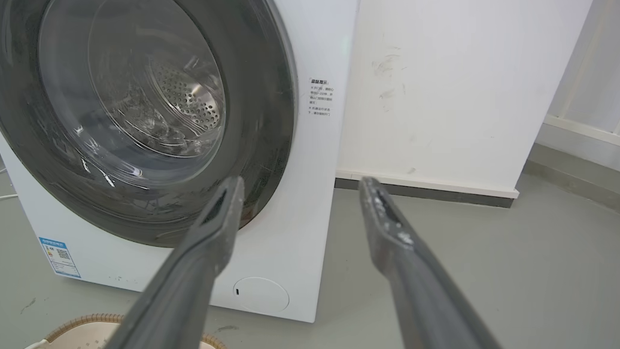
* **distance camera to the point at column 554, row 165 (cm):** 128
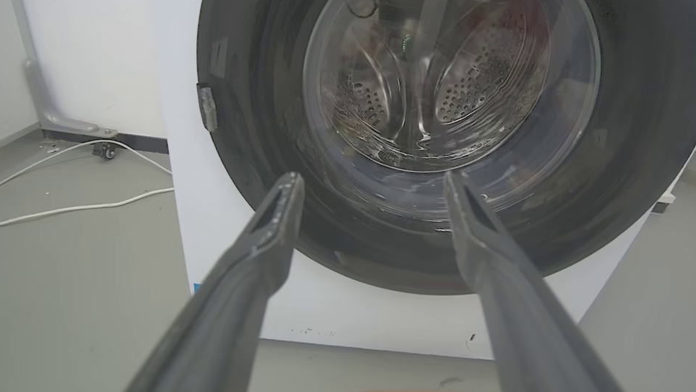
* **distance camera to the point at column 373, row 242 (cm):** 46
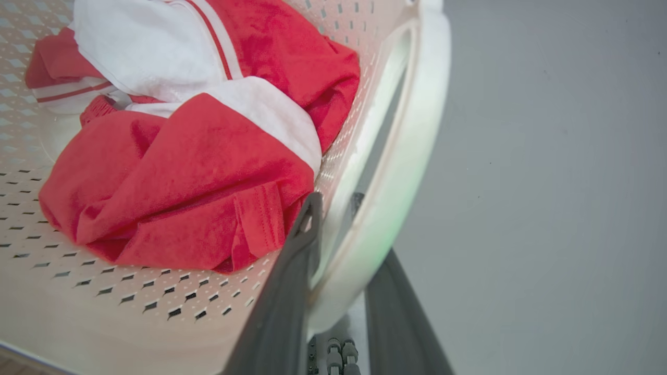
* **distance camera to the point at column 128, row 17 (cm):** 19
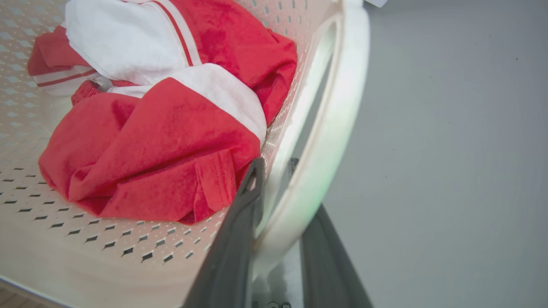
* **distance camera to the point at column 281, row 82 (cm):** 20
